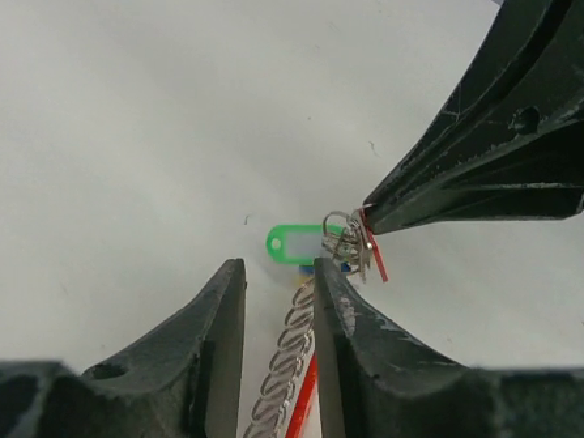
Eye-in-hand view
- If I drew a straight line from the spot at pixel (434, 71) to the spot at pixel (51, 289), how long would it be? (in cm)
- Straight line: 41.0 centimetres.
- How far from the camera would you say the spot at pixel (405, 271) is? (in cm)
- Somewhere near 34.8 centimetres.
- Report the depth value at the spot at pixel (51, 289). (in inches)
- Around 11.2 inches.
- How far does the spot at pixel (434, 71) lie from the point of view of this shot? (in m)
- Roughly 0.516 metres.
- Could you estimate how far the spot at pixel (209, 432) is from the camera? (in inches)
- Roughly 3.1 inches from the viewpoint.
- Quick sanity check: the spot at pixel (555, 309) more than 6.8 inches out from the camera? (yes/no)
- yes
